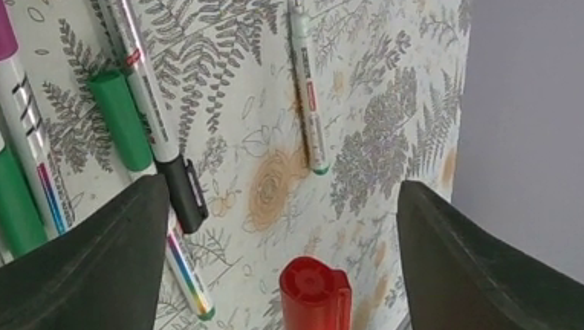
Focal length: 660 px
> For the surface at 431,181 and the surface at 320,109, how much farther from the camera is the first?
about 241 millimetres
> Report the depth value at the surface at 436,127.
about 608 millimetres
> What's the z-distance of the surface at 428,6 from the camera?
about 519 millimetres
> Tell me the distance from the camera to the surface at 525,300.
about 82 millimetres
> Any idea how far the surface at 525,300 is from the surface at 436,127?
about 539 millimetres
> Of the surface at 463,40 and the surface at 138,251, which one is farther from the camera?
the surface at 463,40
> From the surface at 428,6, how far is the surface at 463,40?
about 124 millimetres
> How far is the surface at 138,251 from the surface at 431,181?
about 535 millimetres
